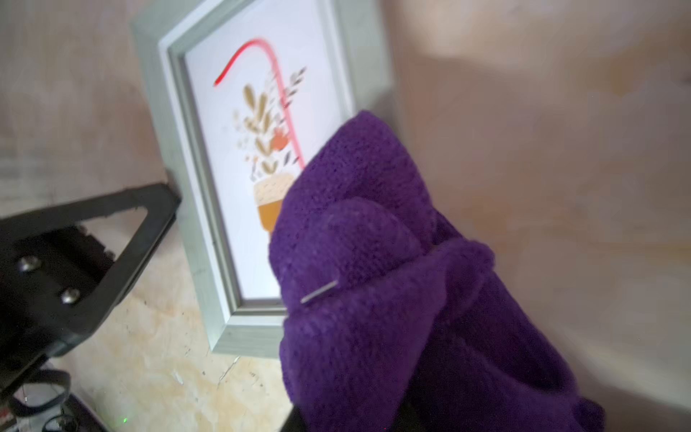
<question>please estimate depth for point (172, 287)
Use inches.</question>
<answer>7.7</answer>
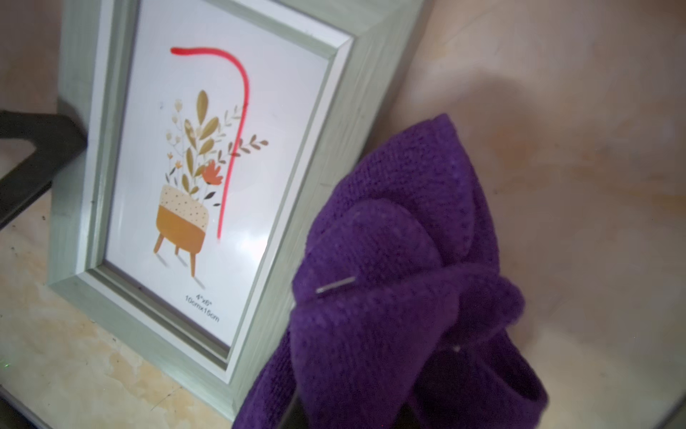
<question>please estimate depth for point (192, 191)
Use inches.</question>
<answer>4.7</answer>
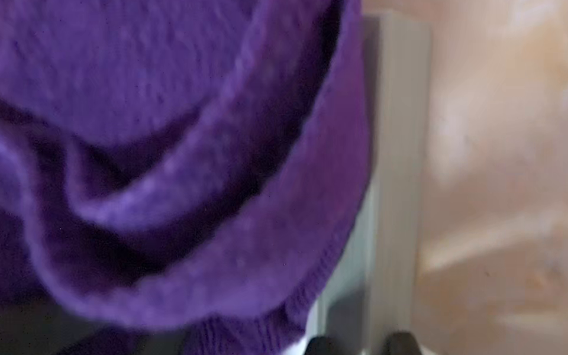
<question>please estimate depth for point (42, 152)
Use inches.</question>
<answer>3.0</answer>
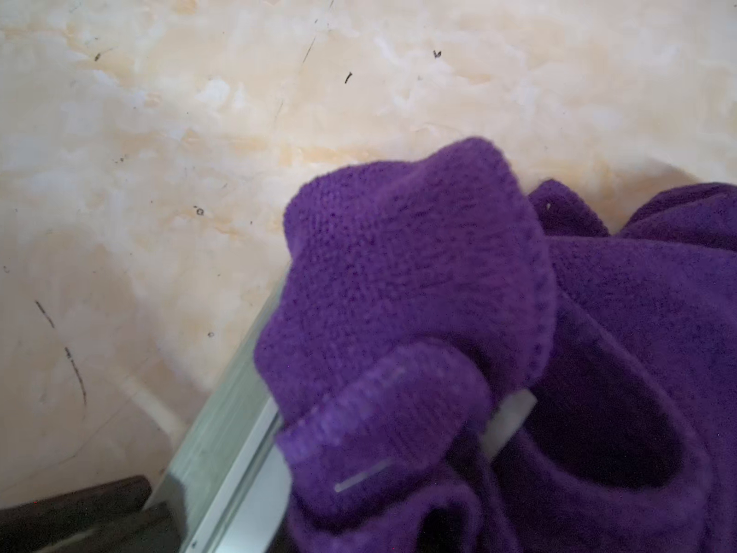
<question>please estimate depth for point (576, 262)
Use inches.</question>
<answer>3.8</answer>
